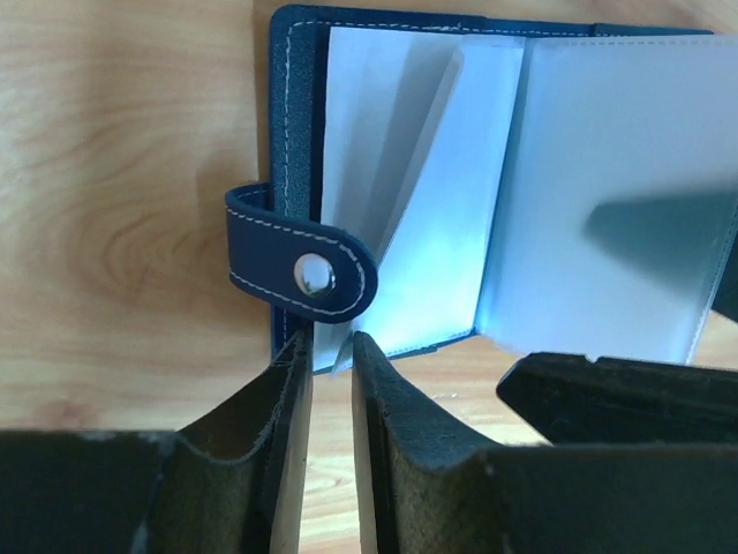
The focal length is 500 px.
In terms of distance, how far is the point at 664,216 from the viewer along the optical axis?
128mm

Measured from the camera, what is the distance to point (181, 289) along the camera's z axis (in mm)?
128

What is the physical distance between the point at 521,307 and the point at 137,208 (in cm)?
11.7

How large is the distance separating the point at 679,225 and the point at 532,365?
0.199 feet

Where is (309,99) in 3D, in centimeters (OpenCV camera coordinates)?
(-1.5, -4.3, 12.0)

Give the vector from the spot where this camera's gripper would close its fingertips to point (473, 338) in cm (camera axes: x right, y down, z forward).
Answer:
(5.1, 0.4, 4.3)

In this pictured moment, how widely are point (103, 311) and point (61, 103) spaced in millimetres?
50

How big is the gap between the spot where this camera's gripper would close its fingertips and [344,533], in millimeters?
101

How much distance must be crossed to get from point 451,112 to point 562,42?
0.116ft

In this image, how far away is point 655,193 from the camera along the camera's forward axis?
0.13m

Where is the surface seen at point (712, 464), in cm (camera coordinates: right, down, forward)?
(2.3, 1.2, 3.4)

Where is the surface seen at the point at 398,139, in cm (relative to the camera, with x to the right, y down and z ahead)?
(0.8, -3.7, 13.6)

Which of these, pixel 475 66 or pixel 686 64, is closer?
pixel 686 64

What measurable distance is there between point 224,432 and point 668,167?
0.12m

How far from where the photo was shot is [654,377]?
3.29 inches

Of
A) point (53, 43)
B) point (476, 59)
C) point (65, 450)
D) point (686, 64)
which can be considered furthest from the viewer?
point (476, 59)

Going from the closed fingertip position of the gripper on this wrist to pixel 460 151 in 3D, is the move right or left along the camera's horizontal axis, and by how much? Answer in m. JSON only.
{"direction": "right", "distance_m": 0.038}

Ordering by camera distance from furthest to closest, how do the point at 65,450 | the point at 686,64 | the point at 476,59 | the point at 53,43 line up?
the point at 476,59
the point at 686,64
the point at 53,43
the point at 65,450

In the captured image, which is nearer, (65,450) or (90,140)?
(65,450)

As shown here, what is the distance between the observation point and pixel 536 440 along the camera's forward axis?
0.789 feet

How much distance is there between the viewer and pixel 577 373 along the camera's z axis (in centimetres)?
9.1

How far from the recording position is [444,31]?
5.22 inches

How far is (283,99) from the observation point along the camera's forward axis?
0.384ft

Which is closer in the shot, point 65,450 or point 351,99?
point 65,450

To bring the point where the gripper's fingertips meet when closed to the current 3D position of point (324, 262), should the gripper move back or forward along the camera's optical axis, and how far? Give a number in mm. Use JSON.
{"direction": "back", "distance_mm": 43}

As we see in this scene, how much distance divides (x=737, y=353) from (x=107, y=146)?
13.87 inches

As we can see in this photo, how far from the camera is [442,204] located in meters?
0.15
